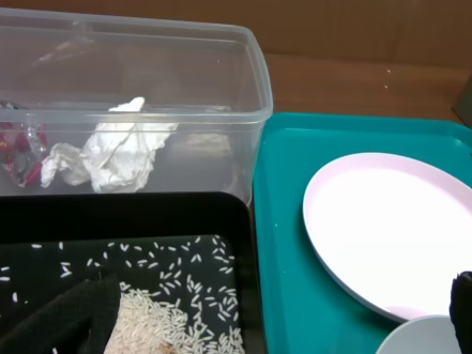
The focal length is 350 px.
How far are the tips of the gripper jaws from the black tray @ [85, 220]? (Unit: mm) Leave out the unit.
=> 219
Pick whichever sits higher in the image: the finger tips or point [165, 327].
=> the finger tips
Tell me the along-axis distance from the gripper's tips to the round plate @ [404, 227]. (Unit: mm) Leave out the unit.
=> 192
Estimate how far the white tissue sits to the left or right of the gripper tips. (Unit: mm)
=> 129 to the left
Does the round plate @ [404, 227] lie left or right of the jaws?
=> right
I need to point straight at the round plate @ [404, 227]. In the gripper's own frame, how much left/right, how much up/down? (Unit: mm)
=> 108 to the right; 123 down
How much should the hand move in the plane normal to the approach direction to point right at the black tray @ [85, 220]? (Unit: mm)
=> 149 to the left; 79 down
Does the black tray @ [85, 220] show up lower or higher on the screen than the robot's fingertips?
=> higher
